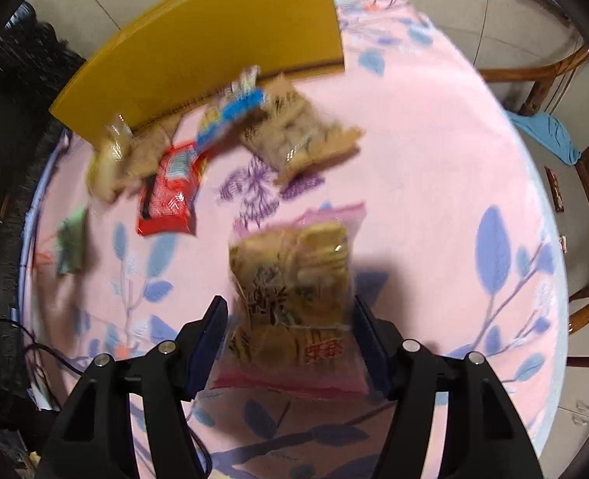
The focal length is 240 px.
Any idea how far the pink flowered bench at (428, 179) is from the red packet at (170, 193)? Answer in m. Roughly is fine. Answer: That's roughly 0.18 m.
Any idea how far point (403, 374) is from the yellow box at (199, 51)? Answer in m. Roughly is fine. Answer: That's roughly 0.25 m.
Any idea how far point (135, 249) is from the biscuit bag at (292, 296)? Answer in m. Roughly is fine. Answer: That's roughly 0.16 m.
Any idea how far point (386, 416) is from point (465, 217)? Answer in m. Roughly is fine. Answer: That's roughly 0.13 m.
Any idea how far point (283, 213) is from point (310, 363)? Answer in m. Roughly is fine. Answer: That's roughly 0.09 m.
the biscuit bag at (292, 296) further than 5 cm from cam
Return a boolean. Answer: True
